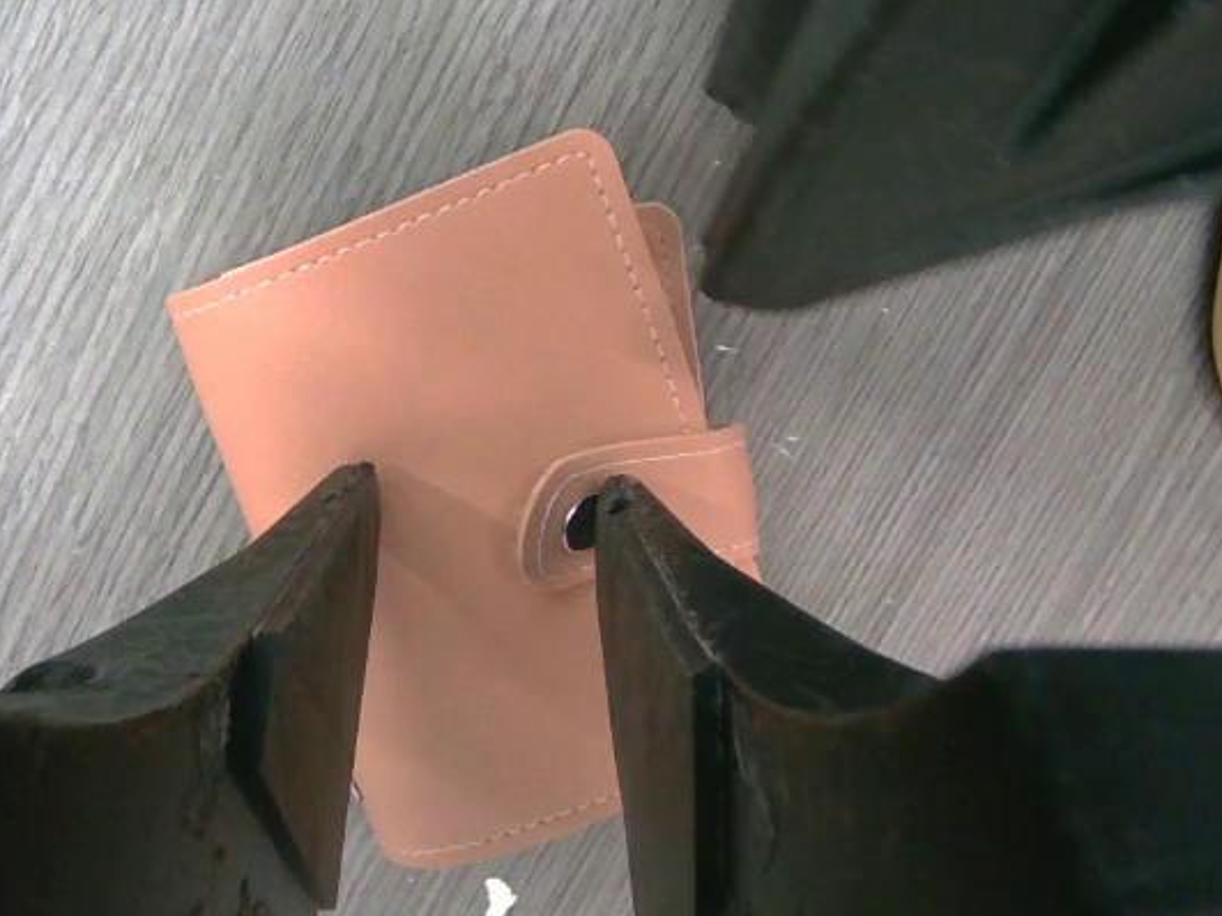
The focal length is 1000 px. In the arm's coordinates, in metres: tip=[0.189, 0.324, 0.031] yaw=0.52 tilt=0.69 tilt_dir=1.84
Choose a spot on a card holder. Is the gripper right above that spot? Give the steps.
Card holder: at (454, 346)
Going straight down, the gripper lands at: (481, 496)
Gap right in the picture ≈ -0.004 m
Gap up in the picture ≈ 0.023 m
Picture right, in the arm's axes = (cos(yaw), sin(yaw)) = (cos(0.52), sin(0.52)) = (0.868, 0.497)
Picture up, in the arm's axes = (-sin(yaw), cos(yaw)) = (-0.497, 0.868)
Move = gap right × picture right + gap up × picture up = -0.004 × (0.868, 0.497) + 0.023 × (-0.497, 0.868) = (-0.015, 0.018) m
New position = tip + move = (0.189, 0.324) + (-0.015, 0.018) = (0.174, 0.342) m
Length of the move = √((-0.015)² + 0.018²) = 0.023 m
Lined up (within 0.02 m)? 0.023 ≥ 0.02, so no
